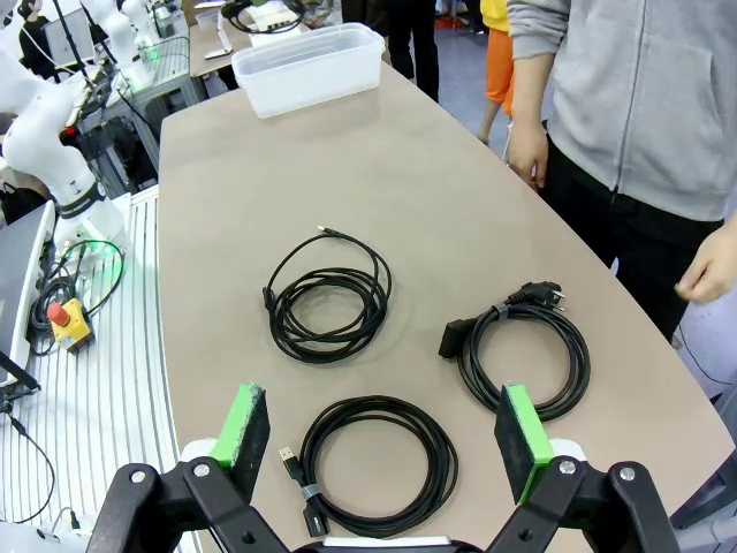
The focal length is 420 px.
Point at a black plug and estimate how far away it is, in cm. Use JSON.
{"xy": [456, 331], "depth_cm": 44.5}
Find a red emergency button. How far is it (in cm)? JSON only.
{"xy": [54, 311], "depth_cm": 63.6}
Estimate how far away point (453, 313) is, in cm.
50.3
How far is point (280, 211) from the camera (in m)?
0.653
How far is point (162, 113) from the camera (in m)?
2.106
